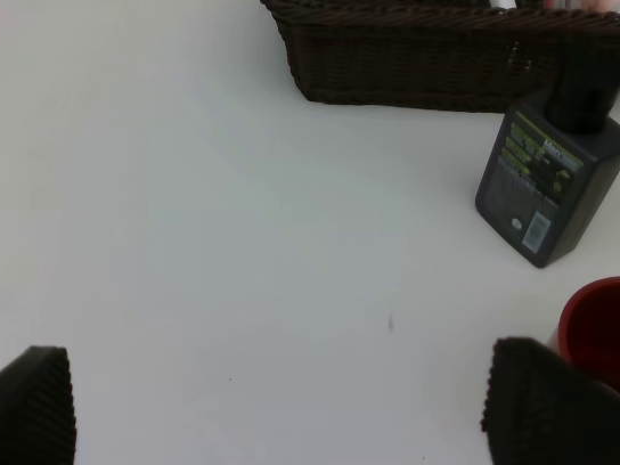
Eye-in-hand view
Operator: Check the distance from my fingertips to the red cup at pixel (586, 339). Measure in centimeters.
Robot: about 31.4 centimeters
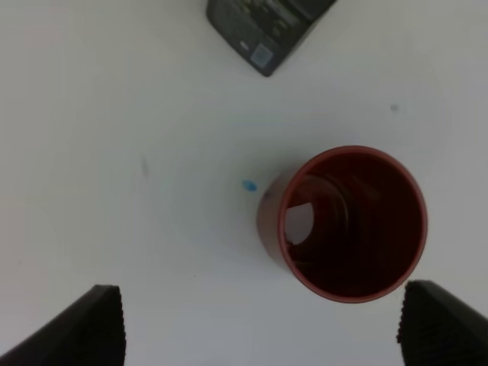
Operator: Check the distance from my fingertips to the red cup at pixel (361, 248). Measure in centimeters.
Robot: about 17.7 centimeters
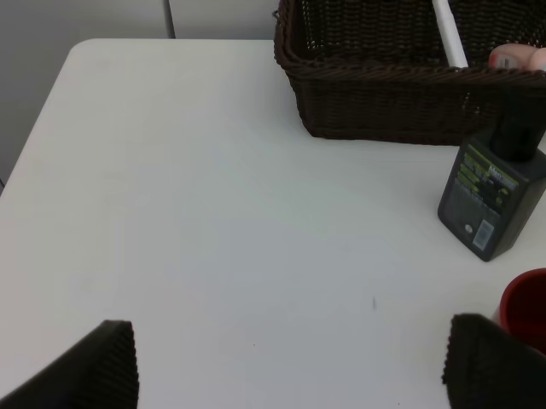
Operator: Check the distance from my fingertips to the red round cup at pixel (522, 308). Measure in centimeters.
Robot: about 30.3 centimeters
